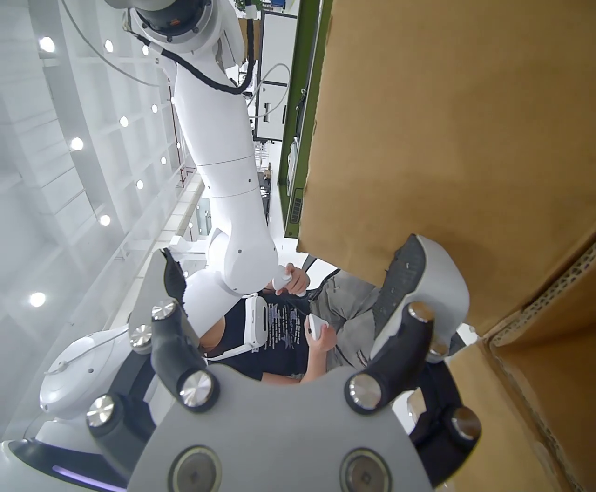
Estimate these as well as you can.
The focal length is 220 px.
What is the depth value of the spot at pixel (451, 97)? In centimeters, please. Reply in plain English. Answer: The distance between the lens and the spot at pixel (451, 97) is 10.0 cm.
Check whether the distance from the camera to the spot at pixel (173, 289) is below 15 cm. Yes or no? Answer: yes
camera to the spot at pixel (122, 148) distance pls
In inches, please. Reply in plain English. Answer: The range from the camera to the spot at pixel (122, 148) is 189.9 in.
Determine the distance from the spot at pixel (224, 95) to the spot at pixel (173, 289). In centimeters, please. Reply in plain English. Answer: Straight-line distance, the spot at pixel (224, 95) to the spot at pixel (173, 289): 23.0 cm.
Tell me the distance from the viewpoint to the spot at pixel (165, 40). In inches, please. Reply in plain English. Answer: In this image, the depth of the spot at pixel (165, 40) is roughly 7.3 in.
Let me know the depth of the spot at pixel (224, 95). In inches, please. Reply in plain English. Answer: Looking through the camera, the spot at pixel (224, 95) is about 9.5 in away.
